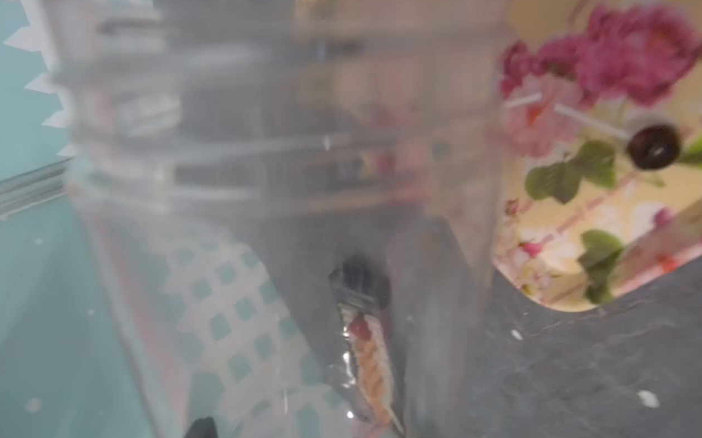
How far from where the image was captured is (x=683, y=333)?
15.9cm

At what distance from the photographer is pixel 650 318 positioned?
0.165 metres

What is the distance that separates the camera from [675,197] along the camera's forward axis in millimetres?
140

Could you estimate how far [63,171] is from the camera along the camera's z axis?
21.75 inches

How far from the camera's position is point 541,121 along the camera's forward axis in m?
0.161

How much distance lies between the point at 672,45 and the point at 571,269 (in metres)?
0.087

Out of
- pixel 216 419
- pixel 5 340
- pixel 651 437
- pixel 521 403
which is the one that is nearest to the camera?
pixel 216 419

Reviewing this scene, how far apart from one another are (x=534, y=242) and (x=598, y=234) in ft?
0.085

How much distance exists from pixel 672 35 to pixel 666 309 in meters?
0.096

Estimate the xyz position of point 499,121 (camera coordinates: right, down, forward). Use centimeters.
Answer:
(6.4, -4.0, 17.5)

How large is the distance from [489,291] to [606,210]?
7.8 centimetres

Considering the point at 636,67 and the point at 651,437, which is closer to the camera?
the point at 636,67

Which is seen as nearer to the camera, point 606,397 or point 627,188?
point 627,188

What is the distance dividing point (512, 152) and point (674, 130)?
53 mm

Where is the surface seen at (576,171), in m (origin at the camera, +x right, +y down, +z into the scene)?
(0.089, -0.017, 0.160)

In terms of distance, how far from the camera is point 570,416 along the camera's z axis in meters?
0.213

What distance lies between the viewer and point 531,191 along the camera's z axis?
0.176m

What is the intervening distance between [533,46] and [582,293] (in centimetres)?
9.6

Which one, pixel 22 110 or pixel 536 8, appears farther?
pixel 22 110

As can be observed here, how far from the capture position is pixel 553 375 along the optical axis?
0.211 metres

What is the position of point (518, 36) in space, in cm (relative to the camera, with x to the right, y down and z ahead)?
(6.4, -6.6, 15.5)

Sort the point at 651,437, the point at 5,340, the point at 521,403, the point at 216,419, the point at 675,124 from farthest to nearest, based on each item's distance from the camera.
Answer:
the point at 5,340 → the point at 521,403 → the point at 651,437 → the point at 675,124 → the point at 216,419

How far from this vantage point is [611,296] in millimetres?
154
